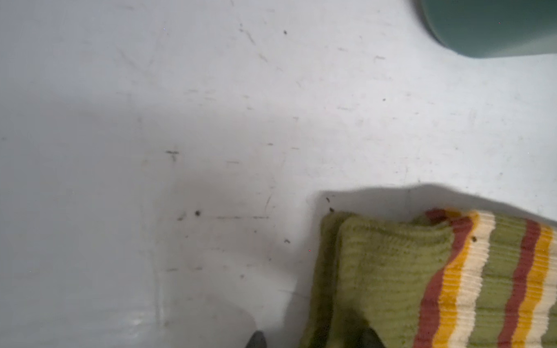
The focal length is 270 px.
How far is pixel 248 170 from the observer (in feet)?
0.295

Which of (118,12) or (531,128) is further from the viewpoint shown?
(531,128)

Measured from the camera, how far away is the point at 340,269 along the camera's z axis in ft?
0.279

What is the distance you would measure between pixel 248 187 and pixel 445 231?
0.067 m

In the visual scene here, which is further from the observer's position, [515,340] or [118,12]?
[515,340]

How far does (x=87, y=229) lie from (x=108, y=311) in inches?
0.95

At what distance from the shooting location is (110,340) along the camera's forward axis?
0.289ft

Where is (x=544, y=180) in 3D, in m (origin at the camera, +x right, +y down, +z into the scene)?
(0.118, 0.003, 0.108)

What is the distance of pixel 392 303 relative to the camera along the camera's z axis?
0.293ft

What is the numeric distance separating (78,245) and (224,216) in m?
0.040

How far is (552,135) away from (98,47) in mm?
169

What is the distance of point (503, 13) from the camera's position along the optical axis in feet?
0.228

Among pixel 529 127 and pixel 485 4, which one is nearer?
pixel 485 4

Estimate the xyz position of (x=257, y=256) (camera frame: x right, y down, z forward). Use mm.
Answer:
(-6, 26, 93)

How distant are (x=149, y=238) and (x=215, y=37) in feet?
0.196

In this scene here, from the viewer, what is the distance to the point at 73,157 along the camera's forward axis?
8.3 centimetres

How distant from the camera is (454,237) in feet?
0.282

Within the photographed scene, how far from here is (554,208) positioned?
4.34 inches

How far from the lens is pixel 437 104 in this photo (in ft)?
0.315

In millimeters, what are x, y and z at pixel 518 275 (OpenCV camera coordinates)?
(100, 39, 101)
